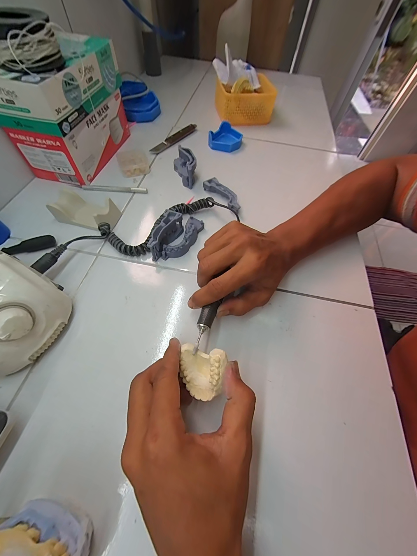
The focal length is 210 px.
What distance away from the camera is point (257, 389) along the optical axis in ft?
0.75

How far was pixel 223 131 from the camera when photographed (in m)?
0.48

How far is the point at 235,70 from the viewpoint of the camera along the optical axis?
0.51m

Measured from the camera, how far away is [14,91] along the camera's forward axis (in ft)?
0.86

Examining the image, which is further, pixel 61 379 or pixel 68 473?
pixel 61 379

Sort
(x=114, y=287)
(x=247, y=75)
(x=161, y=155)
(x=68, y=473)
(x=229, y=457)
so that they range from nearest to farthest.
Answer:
(x=229, y=457) → (x=68, y=473) → (x=114, y=287) → (x=161, y=155) → (x=247, y=75)

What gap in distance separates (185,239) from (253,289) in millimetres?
130

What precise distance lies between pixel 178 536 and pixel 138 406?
8.1cm

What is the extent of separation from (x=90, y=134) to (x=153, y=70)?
0.48 meters

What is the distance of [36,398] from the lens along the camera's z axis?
21.6cm

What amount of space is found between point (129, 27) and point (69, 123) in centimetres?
47.0

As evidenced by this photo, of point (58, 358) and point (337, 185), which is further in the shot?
point (337, 185)

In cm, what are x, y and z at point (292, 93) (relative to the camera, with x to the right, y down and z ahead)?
(30.8, -67.4, 75.9)

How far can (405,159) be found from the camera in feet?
1.01

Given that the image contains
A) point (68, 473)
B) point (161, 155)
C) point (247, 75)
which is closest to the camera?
point (68, 473)

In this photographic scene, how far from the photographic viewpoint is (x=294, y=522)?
0.19 m

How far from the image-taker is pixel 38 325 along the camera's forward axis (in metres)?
0.22

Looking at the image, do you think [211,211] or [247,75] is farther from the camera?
[247,75]

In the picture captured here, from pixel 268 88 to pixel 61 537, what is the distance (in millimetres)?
781

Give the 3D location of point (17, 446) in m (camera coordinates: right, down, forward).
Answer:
(-0.173, 0.152, 0.188)

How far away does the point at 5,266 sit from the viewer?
8.45 inches

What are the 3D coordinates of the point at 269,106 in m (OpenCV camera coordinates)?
(0.147, -0.413, 0.500)

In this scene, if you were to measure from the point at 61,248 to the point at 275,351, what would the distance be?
0.31 m
